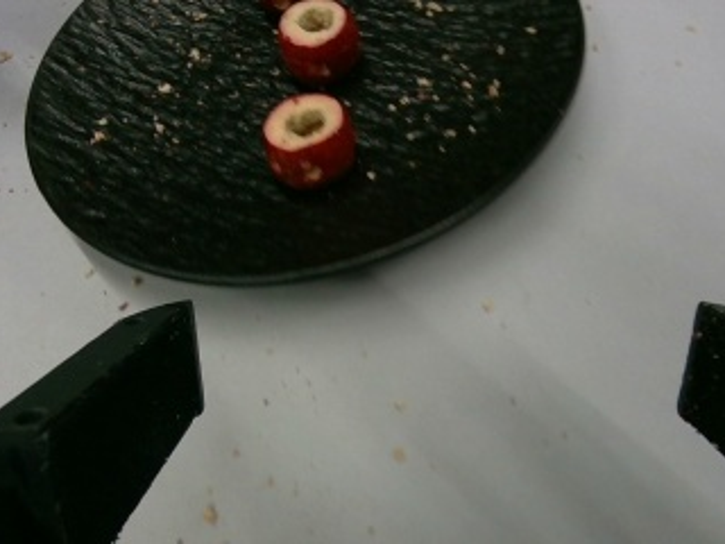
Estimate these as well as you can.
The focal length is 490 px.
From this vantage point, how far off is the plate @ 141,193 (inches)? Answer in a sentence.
The photo places the plate @ 141,193 at a depth of 6.8 inches.

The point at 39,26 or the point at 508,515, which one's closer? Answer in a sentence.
Depth-wise, of the point at 508,515 and the point at 39,26, the nearer is the point at 508,515.

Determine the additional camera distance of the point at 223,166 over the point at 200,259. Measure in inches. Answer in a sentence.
The front-to-back separation from the point at 200,259 back to the point at 223,166 is 1.2 inches.

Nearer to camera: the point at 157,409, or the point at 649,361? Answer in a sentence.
Comparing how far the point at 157,409 and the point at 649,361 are from the camera, the nearer is the point at 157,409.

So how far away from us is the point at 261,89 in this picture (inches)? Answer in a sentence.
Looking through the camera, the point at 261,89 is about 7.7 inches away.

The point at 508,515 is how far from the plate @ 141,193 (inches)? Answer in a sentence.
Measured point to point, the plate @ 141,193 and the point at 508,515 are 5.9 inches apart.

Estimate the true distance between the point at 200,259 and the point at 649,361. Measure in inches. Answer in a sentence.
The estimated distance from the point at 649,361 to the point at 200,259 is 5.2 inches.

